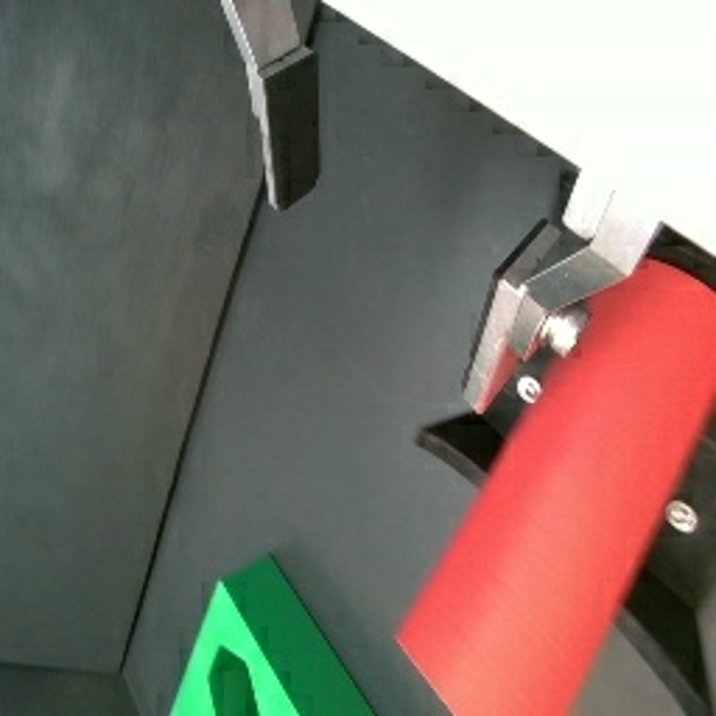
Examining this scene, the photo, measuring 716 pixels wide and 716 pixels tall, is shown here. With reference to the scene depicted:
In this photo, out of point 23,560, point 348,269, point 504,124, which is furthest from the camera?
point 23,560

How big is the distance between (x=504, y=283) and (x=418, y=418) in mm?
173

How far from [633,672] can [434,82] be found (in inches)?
10.34

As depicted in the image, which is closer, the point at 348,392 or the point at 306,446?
the point at 348,392

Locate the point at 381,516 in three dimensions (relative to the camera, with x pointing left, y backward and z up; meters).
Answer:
(-0.021, -0.292, -0.077)

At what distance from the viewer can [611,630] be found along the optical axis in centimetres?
21.7

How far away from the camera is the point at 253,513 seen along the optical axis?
14.24 inches

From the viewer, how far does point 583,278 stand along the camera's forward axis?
100 millimetres

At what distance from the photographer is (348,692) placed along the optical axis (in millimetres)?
295

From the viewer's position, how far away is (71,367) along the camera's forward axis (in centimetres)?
36.2

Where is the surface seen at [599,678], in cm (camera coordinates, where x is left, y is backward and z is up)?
(-12.7, -22.0, -12.1)

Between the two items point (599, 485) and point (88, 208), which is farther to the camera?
point (88, 208)

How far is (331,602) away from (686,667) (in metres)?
0.216

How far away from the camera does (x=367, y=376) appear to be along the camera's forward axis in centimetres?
29.7

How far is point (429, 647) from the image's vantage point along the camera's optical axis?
0.145 m

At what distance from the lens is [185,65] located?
1.007ft

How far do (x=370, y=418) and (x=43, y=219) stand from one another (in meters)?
0.267

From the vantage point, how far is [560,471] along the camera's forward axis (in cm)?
15.3

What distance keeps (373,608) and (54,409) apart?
0.294 metres

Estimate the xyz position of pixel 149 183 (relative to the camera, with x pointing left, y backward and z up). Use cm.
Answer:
(15.1, -32.8, 10.1)

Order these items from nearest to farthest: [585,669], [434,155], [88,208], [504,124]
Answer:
[585,669], [504,124], [434,155], [88,208]

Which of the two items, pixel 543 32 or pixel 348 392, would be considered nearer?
pixel 543 32

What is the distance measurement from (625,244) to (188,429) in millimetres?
386
